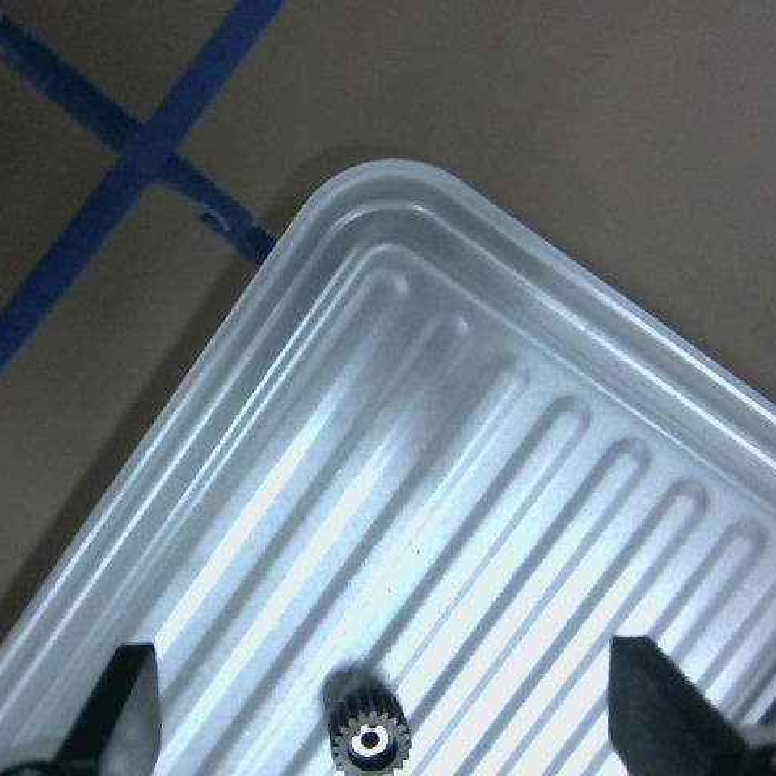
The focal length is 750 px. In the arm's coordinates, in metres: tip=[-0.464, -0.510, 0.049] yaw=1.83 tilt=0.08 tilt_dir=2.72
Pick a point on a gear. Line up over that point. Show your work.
Gear: at (369, 728)
Spot straight below the gripper: (360, 597)
Gap right in the picture ≈ 0.001 m
Gap up in the picture ≈ -0.032 m
Picture right, in the arm's axes = (cos(yaw), sin(yaw)) = (cos(1.83), sin(1.83)) = (-0.256, 0.967)
Picture up, in the arm's axes = (-sin(yaw), cos(yaw)) = (-0.967, -0.256)
Move = gap right * picture right + gap up * picture up = 0.001 * (-0.256, 0.967) + (-0.032) * (-0.967, -0.256) = (0.031, 0.009) m
Goal = tip + move = (-0.464, -0.510) + (0.031, 0.009) = (-0.433, -0.501) m
Distance to move = sqrt(0.031^2 + 0.009^2) = 0.032 m
Lined up before moving (within 0.02 m)? 0.032 >= 0.02, so no
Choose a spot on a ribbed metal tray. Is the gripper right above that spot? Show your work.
Ribbed metal tray: at (437, 468)
Spot straight below the gripper: (360, 597)
Gap right in the picture ≈ 0.021 m
Gap up in the picture ≈ 0.035 m
Picture right, in the arm's axes = (cos(yaw), sin(yaw)) = (cos(1.83), sin(1.83)) = (-0.256, 0.967)
Picture up, in the arm's axes = (-sin(yaw), cos(yaw)) = (-0.967, -0.256)
Move = gap right * picture right + gap up * picture up = 0.021 * (-0.256, 0.967) + 0.035 * (-0.967, -0.256) = (-0.039, 0.011) m
Goal = tip + move = (-0.464, -0.510) + (-0.039, 0.011) = (-0.503, -0.499) m
Distance to move = sqrt((-0.039)^2 + 0.011^2) = 0.041 m
Lined up (within 0.02 m)? 0.041 >= 0.02, so no
